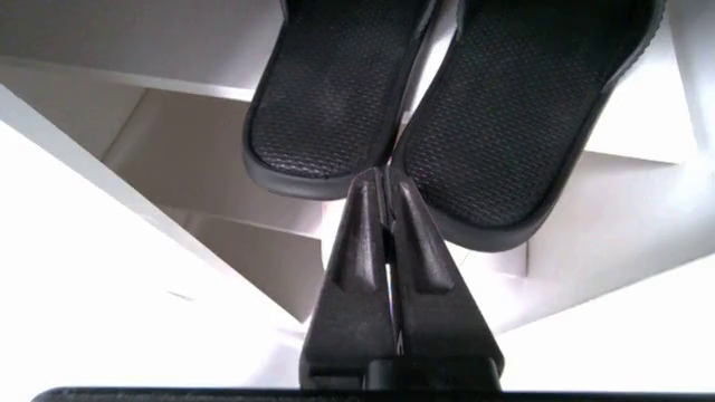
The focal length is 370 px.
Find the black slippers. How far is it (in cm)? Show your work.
Location: (334, 101)
Opposite edges: (268, 67), (400, 111)
Size in pixels = √((400 - 268)² + (111 - 67)²) = 139 px
Real size ≈ 8.3 cm
Depth = focal length × real size / size in pixels = 370 × 8.3 / 139 = 22.1 cm
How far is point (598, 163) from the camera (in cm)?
26.3
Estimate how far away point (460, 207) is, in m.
0.173
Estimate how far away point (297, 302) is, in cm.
62.1
